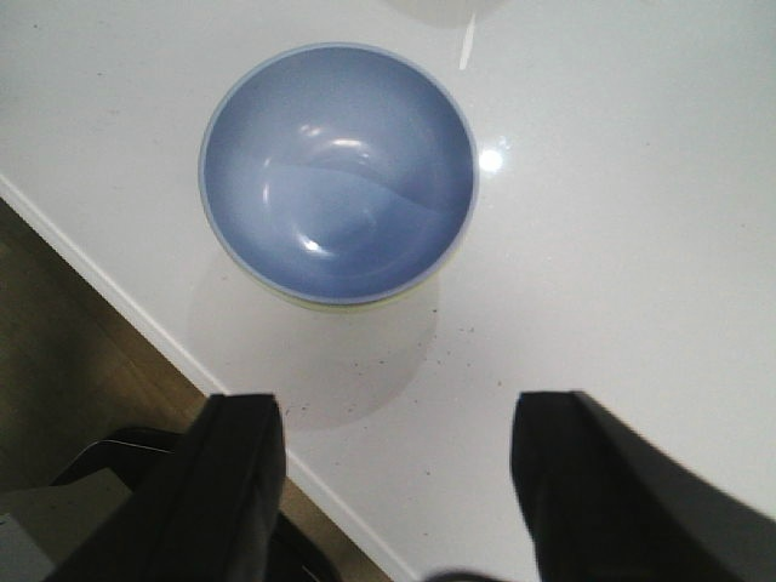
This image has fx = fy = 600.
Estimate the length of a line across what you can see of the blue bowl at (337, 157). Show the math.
Real span ~ 13.3 cm
Edge pixels: (200, 174), (474, 174)
Span in pixels = 474 - 200 = 274 px
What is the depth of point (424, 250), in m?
0.312
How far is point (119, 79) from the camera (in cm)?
38.8
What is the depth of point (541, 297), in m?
0.344
